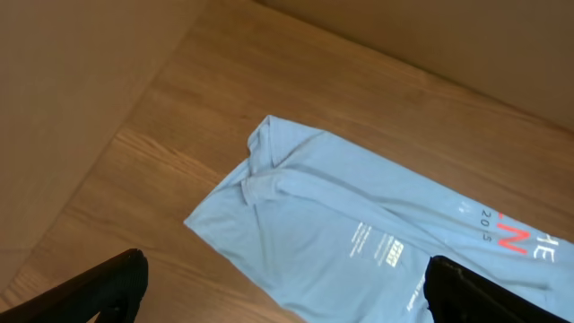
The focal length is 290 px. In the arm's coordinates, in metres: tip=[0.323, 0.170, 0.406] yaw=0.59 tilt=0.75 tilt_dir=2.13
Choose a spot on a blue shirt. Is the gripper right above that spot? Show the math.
Blue shirt: pixel (329, 222)
Going straight down, the gripper lands at: (278, 252)
Gap right in the image ~ 0.088 m
Gap up in the image ~ 0.052 m
Image right, in the arm's axes = (cos(yaw), sin(yaw)) = (cos(0.59), sin(0.59)) = (0.831, 0.556)
Image up, in the arm's axes = (-sin(yaw), cos(yaw)) = (-0.556, 0.831)
Move = gap right * image right + gap up * image up = 0.088 * (0.831, 0.556) + 0.052 * (-0.556, 0.831) = (0.044, 0.092) m
Goal = tip + move = (0.323, 0.170) + (0.044, 0.092) = (0.367, 0.262) m
Distance to move = sqrt(0.044**2 + 0.092**2) = 0.102 m
Lined up (within 0.02 m)? 0.102 >= 0.02, so no
